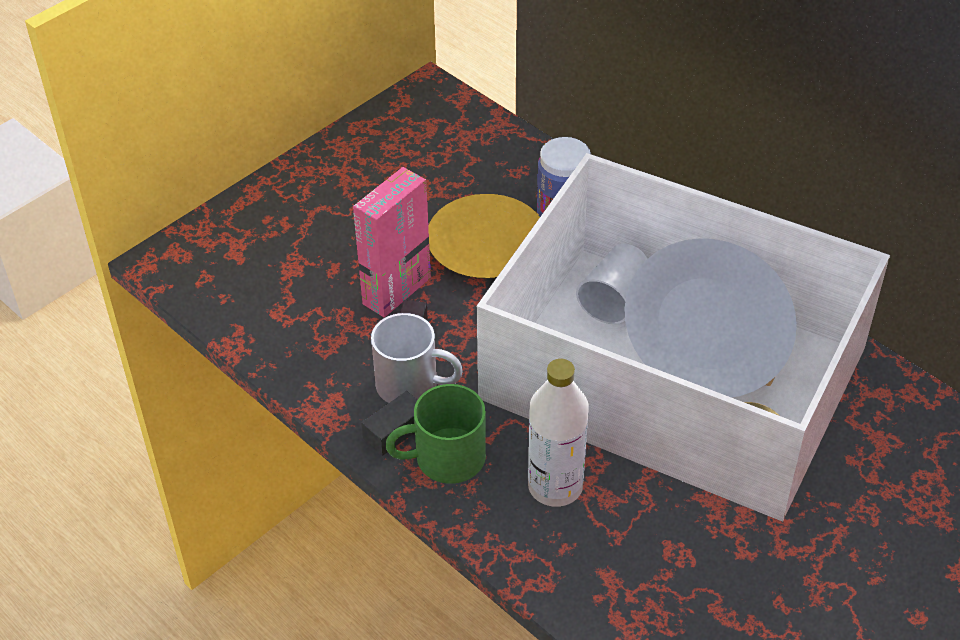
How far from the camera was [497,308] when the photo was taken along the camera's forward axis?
180.3cm

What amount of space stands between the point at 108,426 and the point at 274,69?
106.4 centimetres

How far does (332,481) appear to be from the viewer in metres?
2.797

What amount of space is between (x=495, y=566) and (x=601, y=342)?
363 millimetres

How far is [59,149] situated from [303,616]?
1381mm

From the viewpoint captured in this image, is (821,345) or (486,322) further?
(821,345)

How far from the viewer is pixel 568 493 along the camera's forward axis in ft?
5.759

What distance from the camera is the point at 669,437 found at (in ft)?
5.734

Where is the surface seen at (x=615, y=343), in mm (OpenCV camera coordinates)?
(174, 30, 1936)

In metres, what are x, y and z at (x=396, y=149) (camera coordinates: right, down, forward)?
(-0.121, -0.248, 2.196)

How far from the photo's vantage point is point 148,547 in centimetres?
270.3

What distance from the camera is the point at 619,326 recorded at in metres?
1.955

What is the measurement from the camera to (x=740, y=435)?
1.684 metres

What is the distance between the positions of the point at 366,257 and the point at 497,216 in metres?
0.253

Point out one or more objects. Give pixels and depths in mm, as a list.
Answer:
- cup (610,284): 1904 mm
- mug (446,420): 1832 mm

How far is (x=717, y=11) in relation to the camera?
83.88 inches

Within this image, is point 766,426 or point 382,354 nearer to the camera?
point 766,426

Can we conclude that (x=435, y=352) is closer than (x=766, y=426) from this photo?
No
